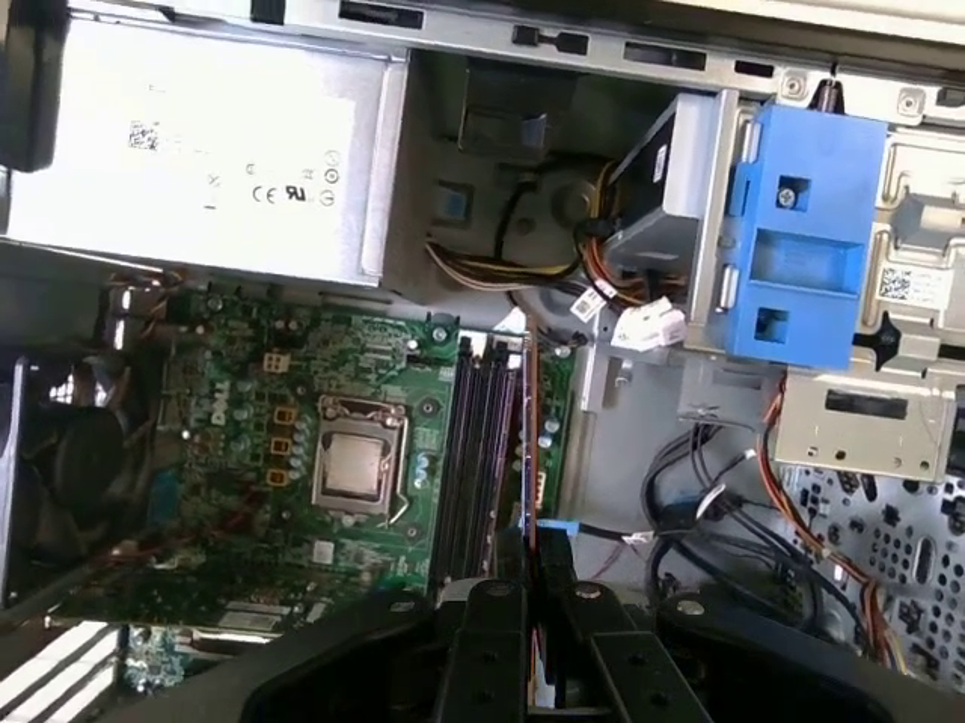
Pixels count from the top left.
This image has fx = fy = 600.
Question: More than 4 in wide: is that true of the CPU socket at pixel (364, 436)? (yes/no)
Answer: no

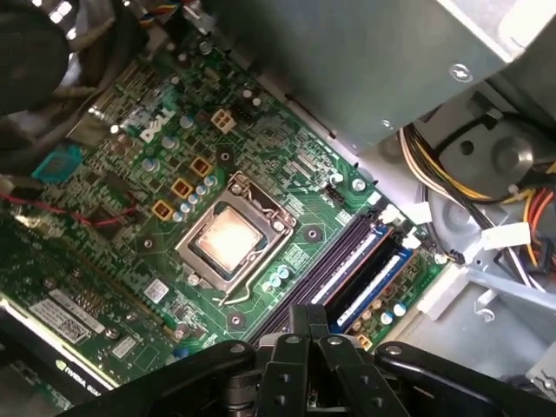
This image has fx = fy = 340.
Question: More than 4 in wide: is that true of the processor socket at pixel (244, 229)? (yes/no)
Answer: no

